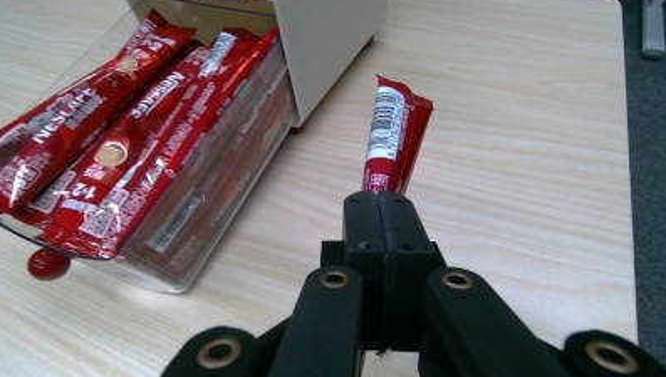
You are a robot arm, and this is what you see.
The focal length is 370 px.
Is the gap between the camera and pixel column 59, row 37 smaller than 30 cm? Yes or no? No.
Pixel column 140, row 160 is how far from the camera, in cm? 18.3 cm.
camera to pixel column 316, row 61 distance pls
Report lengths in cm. 24.2 cm.
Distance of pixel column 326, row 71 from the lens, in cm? 26.0 cm.
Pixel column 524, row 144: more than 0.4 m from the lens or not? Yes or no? No.
